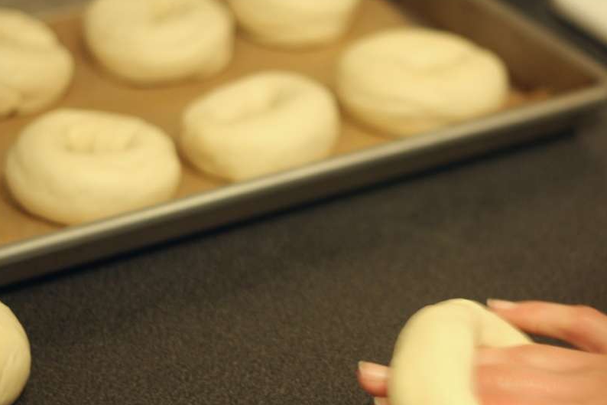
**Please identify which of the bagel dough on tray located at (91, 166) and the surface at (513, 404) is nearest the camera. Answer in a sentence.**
Comparing the bagel dough on tray located at (91, 166) and the surface at (513, 404), the smaller distance from the camera belongs to the surface at (513, 404).

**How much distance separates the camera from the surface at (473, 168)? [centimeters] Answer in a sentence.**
Looking through the camera, the surface at (473, 168) is about 77.2 centimeters away.

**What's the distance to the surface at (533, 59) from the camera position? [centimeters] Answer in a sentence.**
Relative to the camera, the surface at (533, 59) sits at a depth of 81.7 centimeters.

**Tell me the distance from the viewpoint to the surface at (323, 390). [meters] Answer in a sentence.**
Seen from the camera, the surface at (323, 390) lies at a depth of 0.602 meters.

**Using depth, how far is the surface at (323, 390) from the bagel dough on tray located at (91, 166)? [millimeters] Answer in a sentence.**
The distance from the surface at (323, 390) to the bagel dough on tray located at (91, 166) is 186 millimeters.

